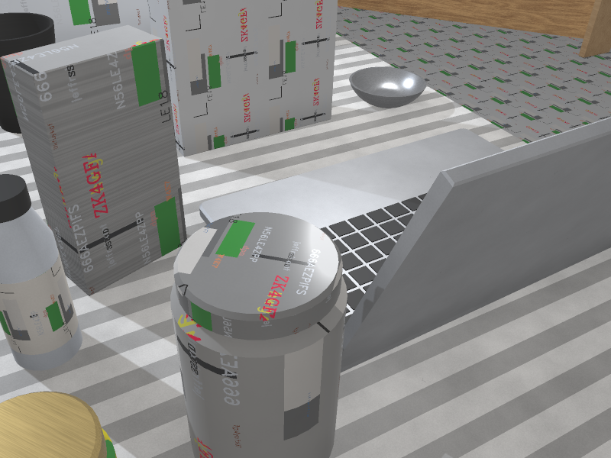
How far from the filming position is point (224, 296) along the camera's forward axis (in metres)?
0.246

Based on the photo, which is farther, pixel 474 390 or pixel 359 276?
pixel 359 276

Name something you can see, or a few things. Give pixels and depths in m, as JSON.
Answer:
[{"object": "box", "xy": [101, 150], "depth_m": 0.391}, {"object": "bowl", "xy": [387, 86], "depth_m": 0.748}, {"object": "jar", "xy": [260, 337], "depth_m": 0.243}, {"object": "laptop", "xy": [454, 231], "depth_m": 0.263}]

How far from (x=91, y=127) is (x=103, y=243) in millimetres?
89

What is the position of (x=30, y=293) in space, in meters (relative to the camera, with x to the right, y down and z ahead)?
(-0.159, 0.037, 0.345)

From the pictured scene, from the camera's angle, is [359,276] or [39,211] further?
[39,211]

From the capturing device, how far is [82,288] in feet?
1.437

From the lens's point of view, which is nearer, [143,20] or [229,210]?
[229,210]

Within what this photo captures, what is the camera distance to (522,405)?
368mm

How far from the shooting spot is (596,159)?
0.914 ft

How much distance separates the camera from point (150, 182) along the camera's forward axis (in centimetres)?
43.3

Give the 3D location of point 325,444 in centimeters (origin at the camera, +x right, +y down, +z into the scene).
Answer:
(1.1, 11.3, 31.3)

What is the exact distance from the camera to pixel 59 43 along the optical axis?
0.378 metres

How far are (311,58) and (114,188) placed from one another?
295 mm

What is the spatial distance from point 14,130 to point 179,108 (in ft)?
0.650

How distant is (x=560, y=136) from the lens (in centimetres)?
24.8

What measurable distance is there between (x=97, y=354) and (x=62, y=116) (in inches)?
6.09

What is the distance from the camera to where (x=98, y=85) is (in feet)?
1.212
